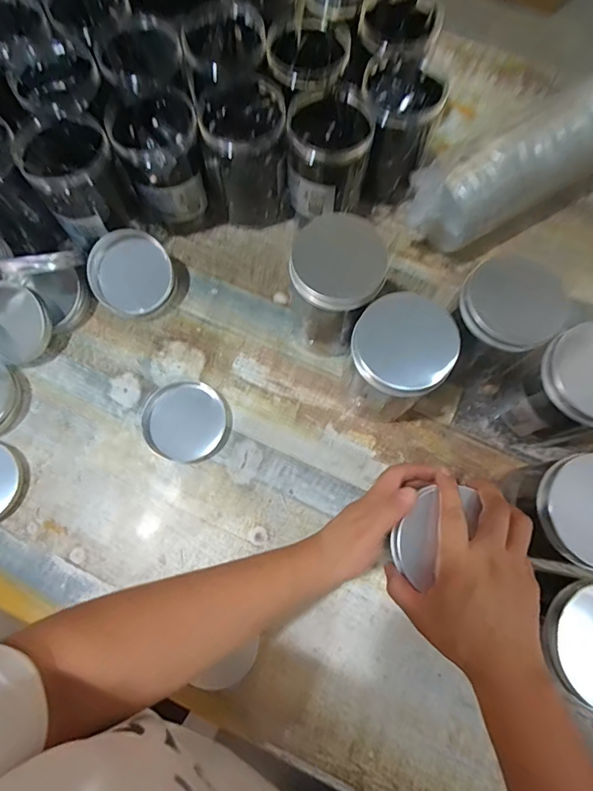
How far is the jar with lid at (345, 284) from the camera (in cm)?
49.5
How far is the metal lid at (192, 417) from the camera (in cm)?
53.2
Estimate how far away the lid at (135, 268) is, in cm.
54.5
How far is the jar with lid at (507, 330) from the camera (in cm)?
49.5
